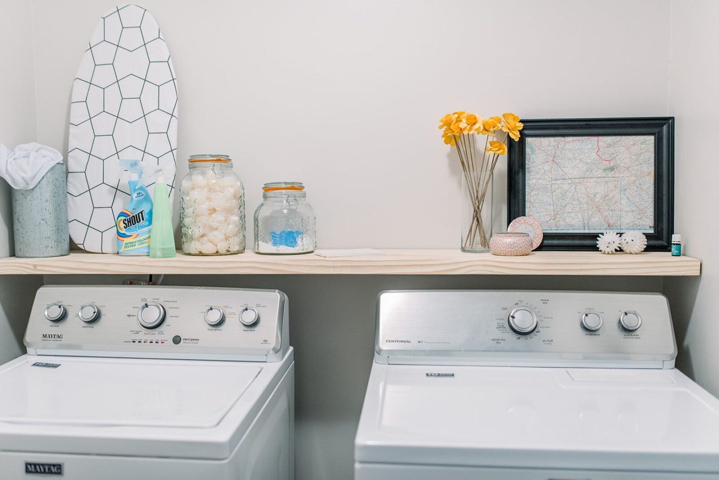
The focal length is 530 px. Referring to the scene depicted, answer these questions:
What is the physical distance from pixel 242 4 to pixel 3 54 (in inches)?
28.0

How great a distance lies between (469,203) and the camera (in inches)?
60.4

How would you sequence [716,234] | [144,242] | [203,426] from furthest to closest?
1. [144,242]
2. [716,234]
3. [203,426]

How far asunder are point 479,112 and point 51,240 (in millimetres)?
1306

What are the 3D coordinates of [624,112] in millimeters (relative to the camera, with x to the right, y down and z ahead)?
(779, -375, 1556)

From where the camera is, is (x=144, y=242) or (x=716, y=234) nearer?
(x=716, y=234)

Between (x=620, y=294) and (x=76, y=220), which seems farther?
(x=76, y=220)

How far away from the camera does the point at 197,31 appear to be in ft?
5.45

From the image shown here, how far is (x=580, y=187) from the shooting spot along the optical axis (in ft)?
5.00

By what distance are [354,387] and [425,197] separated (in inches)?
25.7

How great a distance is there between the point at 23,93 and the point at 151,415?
1182 millimetres

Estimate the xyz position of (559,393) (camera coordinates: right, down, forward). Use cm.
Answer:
(44, 34, 116)

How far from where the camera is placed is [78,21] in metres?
1.69

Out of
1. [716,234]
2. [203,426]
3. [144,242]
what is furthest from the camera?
[144,242]

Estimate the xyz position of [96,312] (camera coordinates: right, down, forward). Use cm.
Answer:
(-70, 19, 141)

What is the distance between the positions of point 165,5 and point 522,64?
1.12 m

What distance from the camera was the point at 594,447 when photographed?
91 centimetres

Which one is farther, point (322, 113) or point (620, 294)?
point (322, 113)

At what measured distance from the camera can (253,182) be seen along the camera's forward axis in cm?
167

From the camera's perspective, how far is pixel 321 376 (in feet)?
5.62

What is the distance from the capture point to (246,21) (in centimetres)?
165

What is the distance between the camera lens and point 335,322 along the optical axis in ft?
5.58

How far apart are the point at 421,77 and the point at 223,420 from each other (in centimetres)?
112
